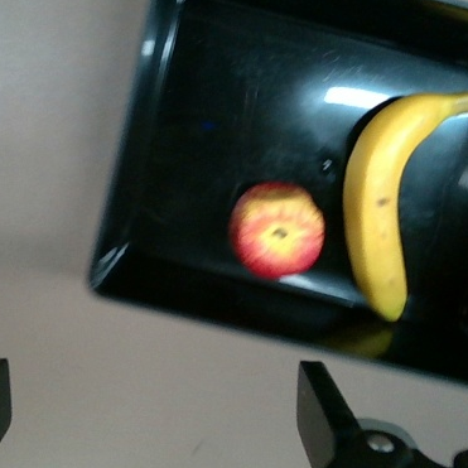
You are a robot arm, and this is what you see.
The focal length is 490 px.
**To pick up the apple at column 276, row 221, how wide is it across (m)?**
I'd put it at 0.070 meters.

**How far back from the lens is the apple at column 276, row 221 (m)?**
Looks like 0.351 meters.

